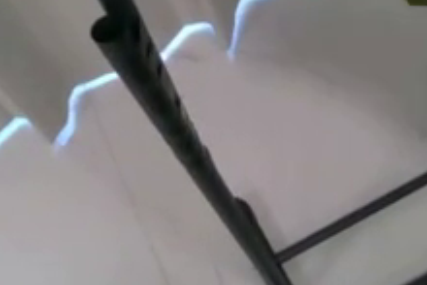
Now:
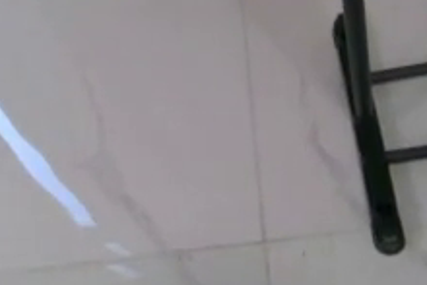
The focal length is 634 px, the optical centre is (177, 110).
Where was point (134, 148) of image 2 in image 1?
out of view
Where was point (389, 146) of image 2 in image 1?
out of view
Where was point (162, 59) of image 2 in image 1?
out of view
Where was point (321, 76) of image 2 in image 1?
[233, 265]
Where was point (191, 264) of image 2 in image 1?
out of view
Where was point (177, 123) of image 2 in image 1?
out of view
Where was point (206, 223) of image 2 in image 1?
out of view
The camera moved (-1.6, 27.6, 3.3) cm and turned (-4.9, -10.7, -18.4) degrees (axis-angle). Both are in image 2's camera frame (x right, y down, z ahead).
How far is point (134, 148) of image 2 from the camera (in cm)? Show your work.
In image 1: out of view, so can't triangulate
Depth ≈ 105.0 cm
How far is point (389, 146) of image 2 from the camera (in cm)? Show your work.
In image 1: out of view, so can't triangulate
Depth ≈ 93.1 cm
